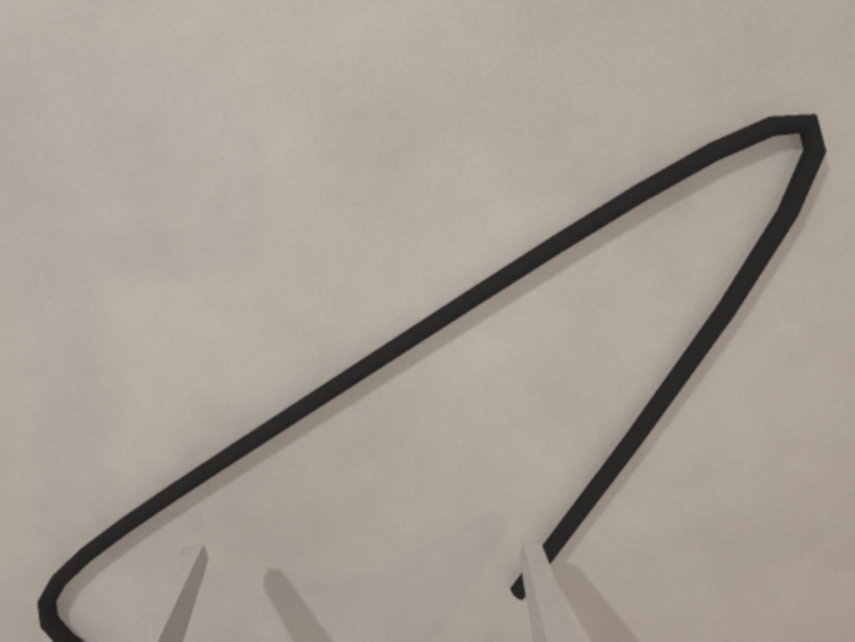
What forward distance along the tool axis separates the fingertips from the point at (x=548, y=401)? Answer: It's 0.8in.
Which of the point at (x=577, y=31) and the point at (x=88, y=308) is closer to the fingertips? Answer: The closer one is the point at (x=88, y=308).
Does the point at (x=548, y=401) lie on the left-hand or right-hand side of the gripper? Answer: Right.
